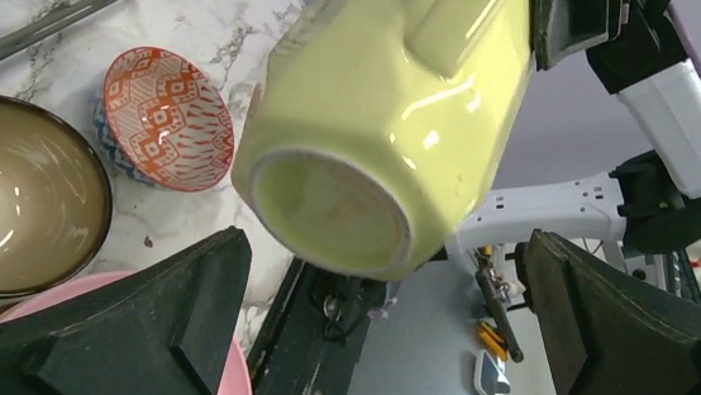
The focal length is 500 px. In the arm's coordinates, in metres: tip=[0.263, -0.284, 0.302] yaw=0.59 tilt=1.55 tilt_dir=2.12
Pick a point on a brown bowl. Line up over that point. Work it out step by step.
Brown bowl: pixel (55, 182)
Spot straight below the gripper: left of the image
Error right in the image ≈ -0.009 m (measured parallel to the ground, though from here the point appears right of the landing spot)
Error up in the image ≈ 0.113 m
Image right, in the arm's axes = (cos(yaw), sin(yaw)) = (cos(0.59), sin(0.59)) = (0.831, 0.556)
Image up, in the arm's axes = (-sin(yaw), cos(yaw)) = (-0.556, 0.831)
Move = error right × image right + error up × image up = -0.009 × (0.831, 0.556) + 0.113 × (-0.556, 0.831) = (-0.070, 0.089) m
Target = tip + move = (0.263, -0.284) + (-0.070, 0.089) = (0.193, -0.195) m
Length of the move = √((-0.070)² + 0.089²) = 0.113 m
Lined up before moving (within 0.02 m)? 0.113 ≥ 0.02, so no
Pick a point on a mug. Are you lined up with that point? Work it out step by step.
Mug: pixel (381, 119)
Spot straight below the gripper: left of the image
Error right in the image ≈ -0.041 m (measured parallel to the ground, though from here the point appears right of the landing spot)
Error up in the image ≈ 0.003 m
Image right, in the arm's axes = (cos(yaw), sin(yaw)) = (cos(0.59), sin(0.59)) = (0.831, 0.556)
Image up, in the arm's axes = (-sin(yaw), cos(yaw)) = (-0.556, 0.831)
Move = error right × image right + error up × image up = -0.041 × (0.831, 0.556) + 0.003 × (-0.556, 0.831) = (-0.036, -0.020) m
Target = tip + move = (0.263, -0.284) + (-0.036, -0.020) = (0.227, -0.304) m
Length of the move = √((-0.036)² + (-0.020)²) = 0.041 m
Lined up (within 0.02 m)? 0.041 ≥ 0.02, so no
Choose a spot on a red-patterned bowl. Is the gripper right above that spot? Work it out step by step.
Red-patterned bowl: pixel (167, 117)
Spot straight below the gripper: left of the image
Error right in the image ≈ 0.050 m
Error up in the image ≈ 0.228 m
Image right, in the arm's axes = (cos(yaw), sin(yaw)) = (cos(0.59), sin(0.59)) = (0.831, 0.556)
Image up, in the arm's axes = (-sin(yaw), cos(yaw)) = (-0.556, 0.831)
Move = error right × image right + error up × image up = 0.050 × (0.831, 0.556) + 0.228 × (-0.556, 0.831) = (-0.085, 0.217) m
Target = tip + move = (0.263, -0.284) + (-0.085, 0.217) = (0.178, -0.067) m
Length of the move = √((-0.085)² + 0.217²) = 0.233 m
Lined up (within 0.02 m)? 0.233 ≥ 0.02, so no
